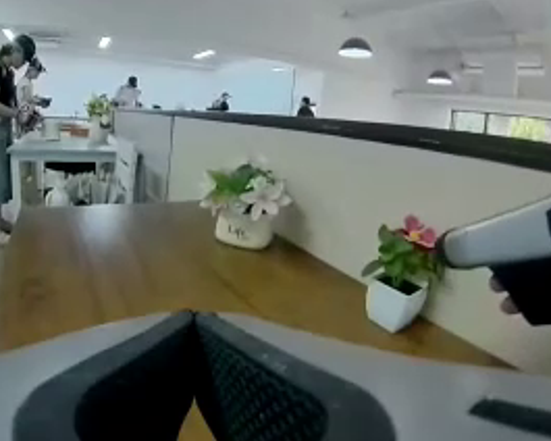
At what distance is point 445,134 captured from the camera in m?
0.47

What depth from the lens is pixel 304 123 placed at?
69.0 cm

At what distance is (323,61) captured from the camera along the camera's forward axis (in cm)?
523.1

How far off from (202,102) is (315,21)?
2.50 metres

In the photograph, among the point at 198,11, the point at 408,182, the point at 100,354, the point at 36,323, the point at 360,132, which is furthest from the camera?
the point at 198,11

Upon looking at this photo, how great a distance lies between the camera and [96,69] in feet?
12.79

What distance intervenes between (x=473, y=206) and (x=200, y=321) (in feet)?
1.48

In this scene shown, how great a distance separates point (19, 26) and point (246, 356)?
5028 mm

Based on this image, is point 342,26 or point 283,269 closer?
point 283,269

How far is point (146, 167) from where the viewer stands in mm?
1696

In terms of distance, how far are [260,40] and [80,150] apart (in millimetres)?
4130

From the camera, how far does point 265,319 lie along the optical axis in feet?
1.48

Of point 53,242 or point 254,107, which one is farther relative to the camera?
point 254,107

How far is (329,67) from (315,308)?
5656 millimetres

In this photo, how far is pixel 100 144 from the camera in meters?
1.84

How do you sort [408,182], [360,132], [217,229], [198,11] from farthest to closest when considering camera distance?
[198,11] > [217,229] > [360,132] > [408,182]

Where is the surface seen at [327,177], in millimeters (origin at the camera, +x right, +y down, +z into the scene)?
(106, -84, 648)

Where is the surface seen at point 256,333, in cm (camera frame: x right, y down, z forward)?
(-0.5, 3.7, 10.2)

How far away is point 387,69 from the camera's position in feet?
18.08

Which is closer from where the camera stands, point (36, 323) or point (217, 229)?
point (36, 323)

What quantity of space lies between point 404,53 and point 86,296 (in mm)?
6711

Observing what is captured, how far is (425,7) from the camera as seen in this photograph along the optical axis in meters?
4.40

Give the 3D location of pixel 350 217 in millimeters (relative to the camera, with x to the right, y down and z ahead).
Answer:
(141, -4, 611)
